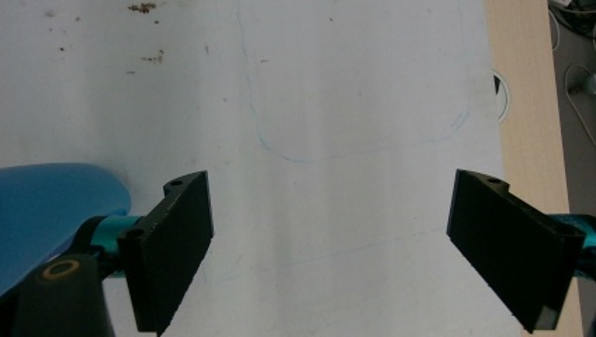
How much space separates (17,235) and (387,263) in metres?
0.218

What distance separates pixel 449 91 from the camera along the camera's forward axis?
0.806ft

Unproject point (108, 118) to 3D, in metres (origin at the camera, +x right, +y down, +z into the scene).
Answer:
(-0.122, -0.032, 0.196)

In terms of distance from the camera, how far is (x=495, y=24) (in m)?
0.275

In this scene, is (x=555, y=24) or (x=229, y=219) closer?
(x=229, y=219)

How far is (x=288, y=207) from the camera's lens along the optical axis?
8.67 inches

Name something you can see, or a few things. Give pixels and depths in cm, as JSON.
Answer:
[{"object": "bottle", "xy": [48, 211], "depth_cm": 12.3}]

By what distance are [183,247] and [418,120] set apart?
0.210 metres

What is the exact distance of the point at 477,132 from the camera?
0.251 m

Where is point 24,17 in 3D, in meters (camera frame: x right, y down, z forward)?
(-0.167, -0.092, 0.186)

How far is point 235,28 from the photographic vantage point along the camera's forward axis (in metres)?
0.211

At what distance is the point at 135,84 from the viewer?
19.9cm

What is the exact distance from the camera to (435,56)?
243 millimetres

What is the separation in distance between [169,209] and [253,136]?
14.3 centimetres

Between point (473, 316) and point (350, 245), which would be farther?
point (473, 316)

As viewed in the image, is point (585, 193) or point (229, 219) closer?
point (229, 219)

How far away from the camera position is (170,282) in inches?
2.95

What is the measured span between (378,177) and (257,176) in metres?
0.092
